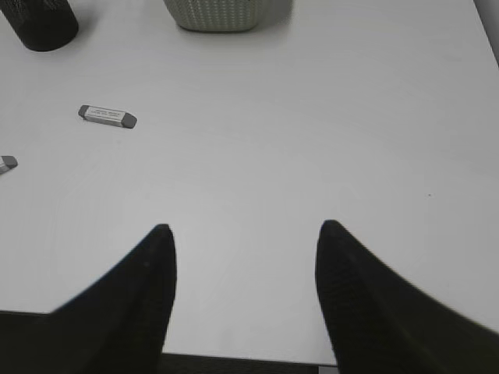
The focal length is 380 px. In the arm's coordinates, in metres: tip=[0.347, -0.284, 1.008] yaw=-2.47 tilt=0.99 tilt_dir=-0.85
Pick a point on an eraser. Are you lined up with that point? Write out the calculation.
Eraser: at (107, 116)
Spot straight below the gripper: (266, 351)
Offset right in the image ≈ -0.170 m
Offset up in the image ≈ 0.249 m
Image right, in the arm's axes = (cos(yaw), sin(yaw)) = (cos(-2.47), sin(-2.47)) = (-0.783, -0.622)
Image up, in the arm's axes = (-sin(yaw), cos(yaw)) = (0.622, -0.783)
Move = offset right * image right + offset up * image up = -0.170 * (-0.783, -0.622) + 0.249 * (0.622, -0.783) = (0.288, -0.089) m
Target = tip + move = (0.347, -0.284) + (0.288, -0.089) = (0.635, -0.373) m
Distance to move = sqrt(0.288^2 + (-0.089)^2) = 0.301 m
Lined up (within 0.02 m)? 0.301 >= 0.02, so no
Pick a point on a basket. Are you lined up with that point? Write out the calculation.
Basket: at (219, 14)
Spot straight below the gripper: (266, 351)
Offset right in the image ≈ -0.040 m
Offset up in the image ≈ 0.385 m
Image right, in the arm's axes = (cos(yaw), sin(yaw)) = (cos(-2.47), sin(-2.47)) = (-0.783, -0.622)
Image up, in the arm's axes = (-sin(yaw), cos(yaw)) = (0.622, -0.783)
Move = offset right * image right + offset up * image up = -0.040 * (-0.783, -0.622) + 0.385 * (0.622, -0.783) = (0.271, -0.277) m
Target = tip + move = (0.347, -0.284) + (0.271, -0.277) = (0.618, -0.561) m
Distance to move = sqrt(0.271^2 + (-0.277)^2) = 0.388 m
Lined up (within 0.02 m)? 0.388 >= 0.02, so no
